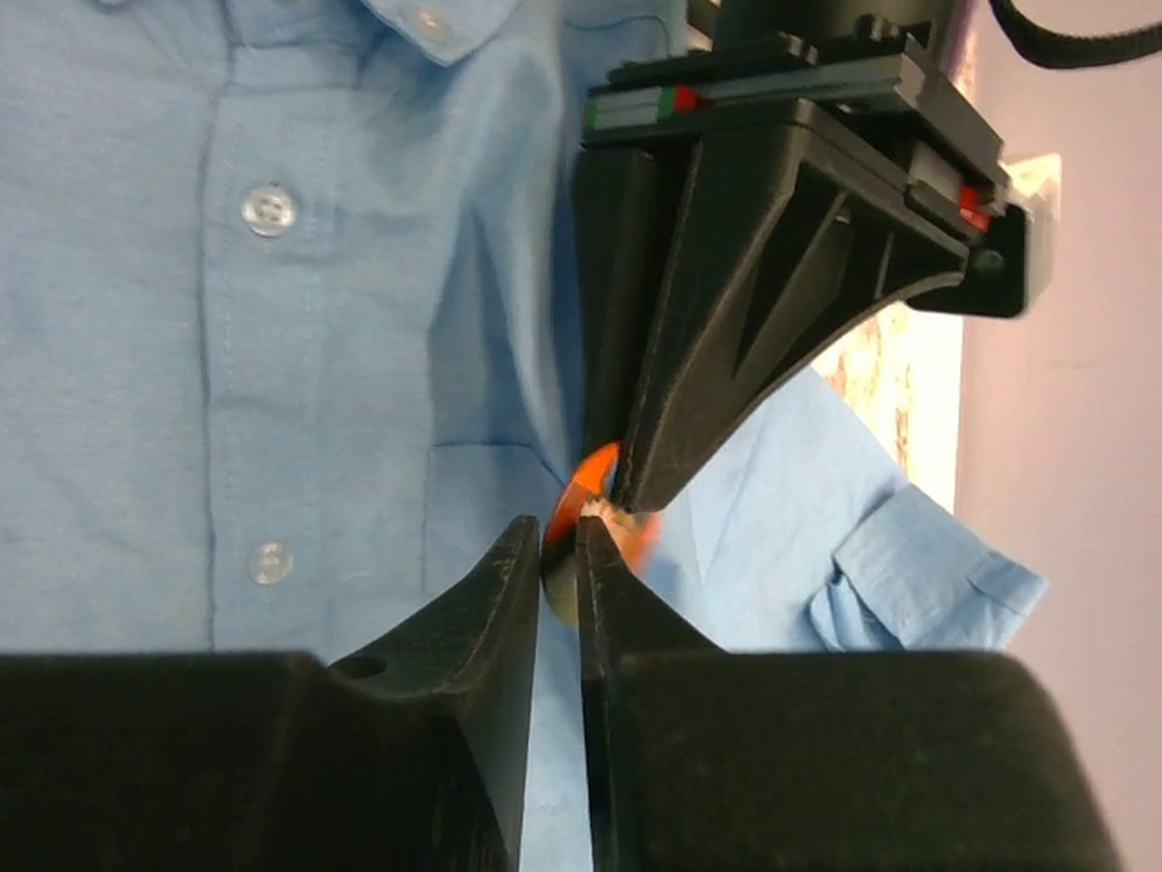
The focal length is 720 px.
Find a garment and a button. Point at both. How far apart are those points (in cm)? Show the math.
Garment: at (293, 346), depth ≈ 18.1 cm
Button: at (267, 209), depth ≈ 17.3 cm
Gap in the image plane ≈ 3.2 cm
Depth gap = 18.1 − 17.3 = 0.8 cm
Distance = √(gap in the image plane² + depth gap²) = √(3.2² + 0.8²) = 3.3 cm
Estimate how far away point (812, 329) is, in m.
0.176
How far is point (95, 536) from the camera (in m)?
0.159
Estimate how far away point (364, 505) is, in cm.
19.9
